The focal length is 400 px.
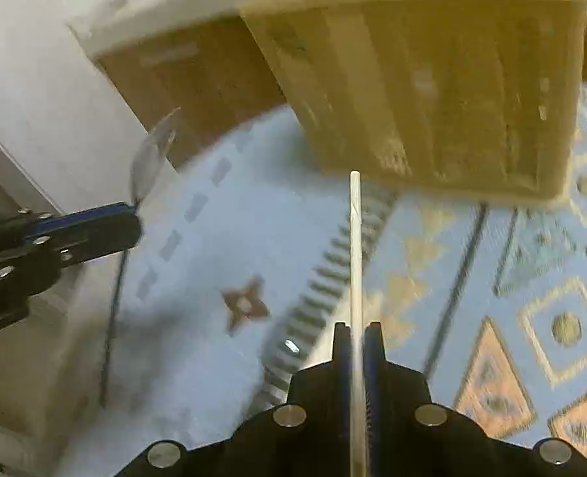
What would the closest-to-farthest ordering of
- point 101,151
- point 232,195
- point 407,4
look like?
point 407,4, point 232,195, point 101,151

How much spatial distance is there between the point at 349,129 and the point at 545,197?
0.129m

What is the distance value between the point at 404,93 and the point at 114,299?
0.285 metres

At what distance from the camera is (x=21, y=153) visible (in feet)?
1.906

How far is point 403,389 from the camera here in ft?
0.280

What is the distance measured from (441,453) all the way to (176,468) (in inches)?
2.00

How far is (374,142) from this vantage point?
0.240m

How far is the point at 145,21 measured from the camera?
1.692 feet

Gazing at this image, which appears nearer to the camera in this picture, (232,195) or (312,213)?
(312,213)

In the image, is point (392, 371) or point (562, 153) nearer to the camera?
point (392, 371)

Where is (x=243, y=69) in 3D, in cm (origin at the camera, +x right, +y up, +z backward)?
(-7.9, 24.2, -54.0)

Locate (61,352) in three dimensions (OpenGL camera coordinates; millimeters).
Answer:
(-221, -103, -319)

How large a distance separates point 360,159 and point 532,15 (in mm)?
154

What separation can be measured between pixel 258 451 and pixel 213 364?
0.188 meters

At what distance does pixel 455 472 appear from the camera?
2.30 inches

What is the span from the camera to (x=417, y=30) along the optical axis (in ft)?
0.510

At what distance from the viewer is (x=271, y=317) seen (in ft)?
0.819

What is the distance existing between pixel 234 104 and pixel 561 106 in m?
0.541

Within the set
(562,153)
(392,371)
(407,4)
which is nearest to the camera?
(392,371)

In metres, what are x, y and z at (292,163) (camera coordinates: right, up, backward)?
(-0.002, 0.062, -0.327)

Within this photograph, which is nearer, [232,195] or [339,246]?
[339,246]

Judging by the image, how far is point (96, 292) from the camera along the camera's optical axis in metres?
0.344

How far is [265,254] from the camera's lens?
0.282 metres
